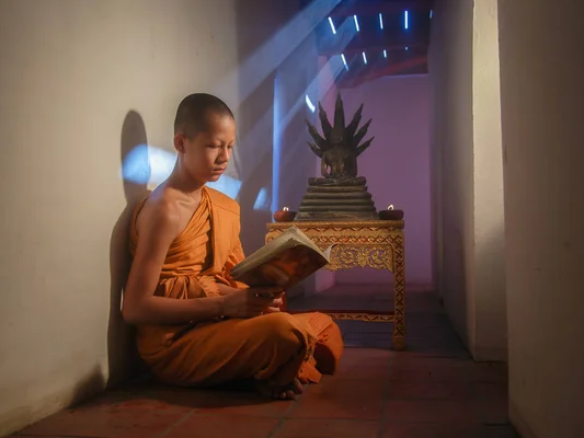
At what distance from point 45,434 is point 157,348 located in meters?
0.66

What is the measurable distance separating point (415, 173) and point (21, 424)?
7013 mm

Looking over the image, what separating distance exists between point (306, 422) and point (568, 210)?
3.93 ft

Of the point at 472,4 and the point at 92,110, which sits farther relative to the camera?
the point at 472,4

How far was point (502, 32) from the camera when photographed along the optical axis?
2005mm

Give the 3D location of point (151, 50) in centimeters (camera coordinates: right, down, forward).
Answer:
(-72, -86, 282)

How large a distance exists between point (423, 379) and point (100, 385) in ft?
4.87

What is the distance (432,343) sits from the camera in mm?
3558

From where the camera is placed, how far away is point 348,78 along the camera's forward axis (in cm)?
844

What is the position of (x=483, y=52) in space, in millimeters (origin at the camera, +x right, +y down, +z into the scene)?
(1073, -935, 3083)

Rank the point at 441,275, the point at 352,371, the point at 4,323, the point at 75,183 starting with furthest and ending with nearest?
the point at 441,275 → the point at 352,371 → the point at 75,183 → the point at 4,323

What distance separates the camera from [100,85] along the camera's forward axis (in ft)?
7.83

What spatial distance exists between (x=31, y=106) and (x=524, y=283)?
5.90 feet

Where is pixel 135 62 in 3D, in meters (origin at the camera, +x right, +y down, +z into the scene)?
(-0.76, -0.75, 2.66)

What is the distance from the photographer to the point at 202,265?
8.84 ft

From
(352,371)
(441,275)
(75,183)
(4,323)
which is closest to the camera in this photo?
(4,323)

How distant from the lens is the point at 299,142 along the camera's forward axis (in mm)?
6539

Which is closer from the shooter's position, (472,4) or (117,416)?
(117,416)

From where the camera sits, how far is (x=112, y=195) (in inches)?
97.2

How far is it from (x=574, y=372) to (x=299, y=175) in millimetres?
5378

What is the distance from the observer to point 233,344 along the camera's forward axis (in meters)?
2.35

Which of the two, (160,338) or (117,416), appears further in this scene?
(160,338)

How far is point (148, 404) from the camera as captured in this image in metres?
2.25
